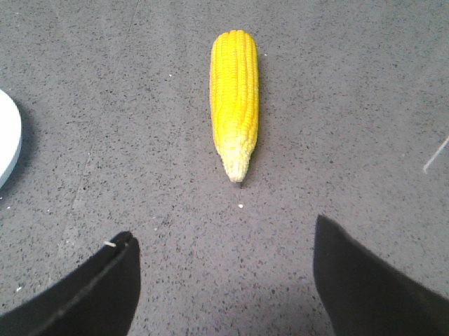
How much further along its pointing direction must the tool tip go to reach the level of the corn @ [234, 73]? -> 25.2 cm
how do i move the hand so it points straight at the corn, left/right and up/down -> 0.7 cm to the right, then 3.1 cm up
